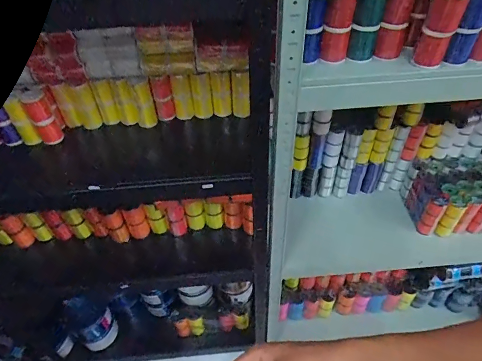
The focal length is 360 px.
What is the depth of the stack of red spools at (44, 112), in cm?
74.3
